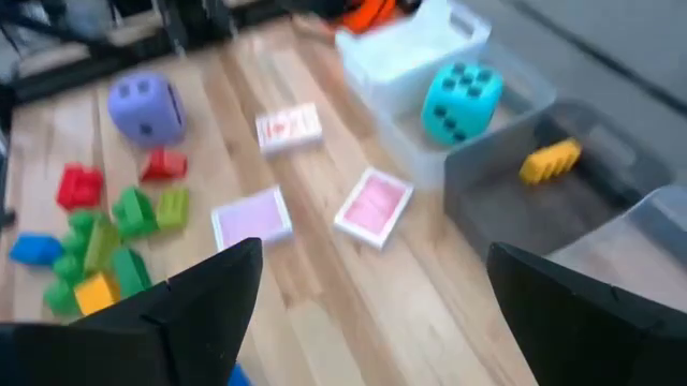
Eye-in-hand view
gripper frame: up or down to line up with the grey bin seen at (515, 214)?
down
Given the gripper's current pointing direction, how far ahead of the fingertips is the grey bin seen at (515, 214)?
29.0 cm
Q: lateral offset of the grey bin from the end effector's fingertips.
right by 19.9 cm
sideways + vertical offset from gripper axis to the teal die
right by 13.1 cm, up by 1.6 cm
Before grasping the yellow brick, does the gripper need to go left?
no
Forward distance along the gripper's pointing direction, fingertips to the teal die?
33.1 cm
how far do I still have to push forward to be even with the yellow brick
30.8 cm
